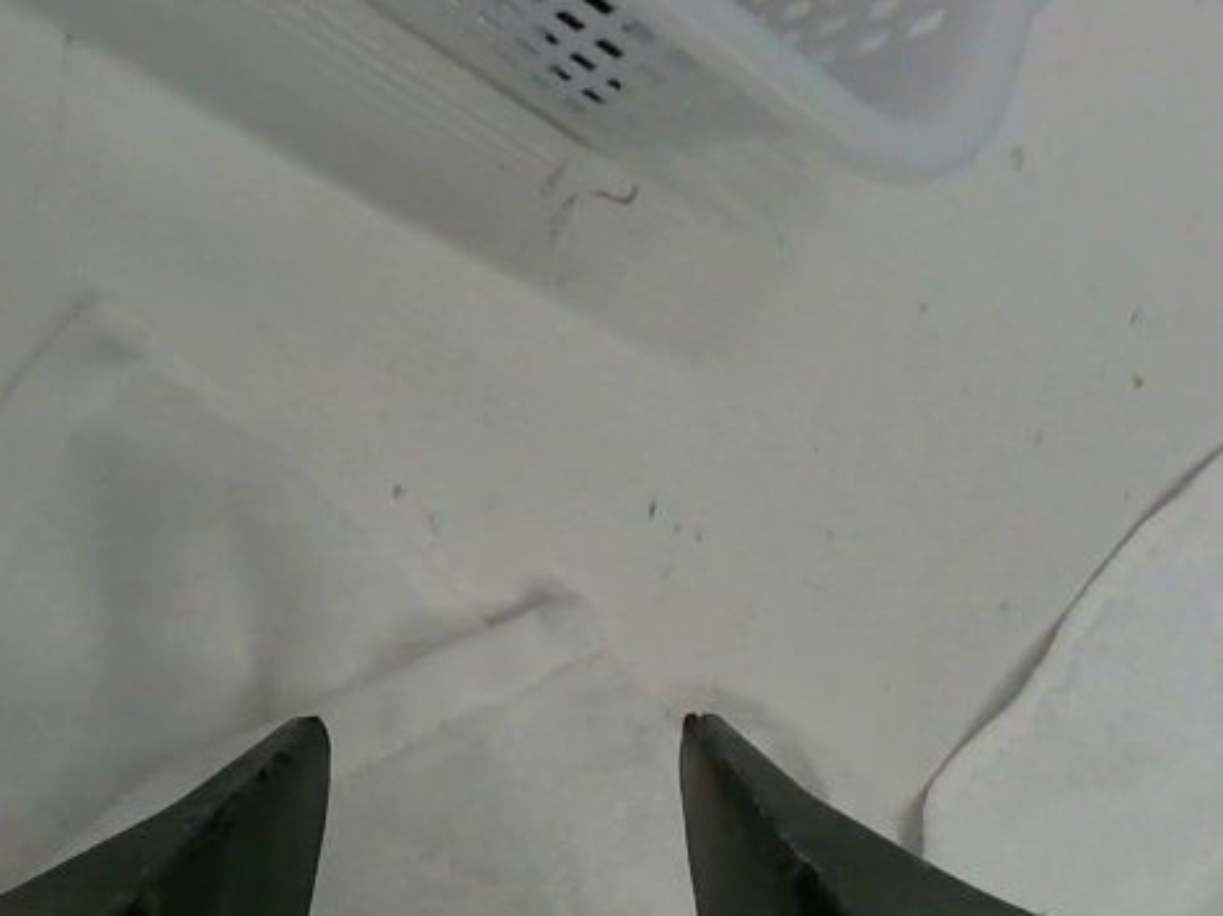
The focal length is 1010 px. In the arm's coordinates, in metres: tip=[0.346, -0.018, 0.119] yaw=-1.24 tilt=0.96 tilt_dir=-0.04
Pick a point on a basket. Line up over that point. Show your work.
Basket: at (875, 40)
Spot straight below the gripper: (313, 671)
Gap right in the picture ≈ 0.110 m
Gap up in the picture ≈ 0.148 m
Picture right, in the arm's axes = (cos(yaw), sin(yaw)) = (cos(-1.24), sin(-1.24)) = (0.325, -0.946)
Picture up, in the arm's axes = (-sin(yaw), cos(yaw)) = (0.946, 0.325)
Move = gap right × picture right + gap up × picture up = 0.110 × (0.325, -0.946) + 0.148 × (0.946, 0.325) = (0.176, -0.056) m
Target = tip + move = (0.346, -0.018) + (0.176, -0.056) = (0.522, -0.074) m
Length of the move = √(0.176² + (-0.056)²) = 0.185 m
Already lined up (within 0.02 m)? 0.185 ≥ 0.02, so no
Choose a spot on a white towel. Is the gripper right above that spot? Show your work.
White towel: at (1162, 795)
Spot straight below the gripper: (313, 671)
Gap right in the picture ≈ 0.354 m
Gap up in the picture ≈ -0.066 m
Picture right, in the arm's axes = (cos(yaw), sin(yaw)) = (cos(-1.24), sin(-1.24)) = (0.325, -0.946)
Picture up, in the arm's axes = (-sin(yaw), cos(yaw)) = (0.946, 0.325)
Move = gap right × picture right + gap up × picture up = 0.354 × (0.325, -0.946) + (-0.066) × (0.946, 0.325) = (0.053, -0.356) m
Target = tip + move = (0.346, -0.018) + (0.053, -0.356) = (0.399, -0.374) m
Length of the move = √(0.053² + (-0.356)²) = 0.360 m
Lined up (within 0.02 m)? 0.360 ≥ 0.02, so no
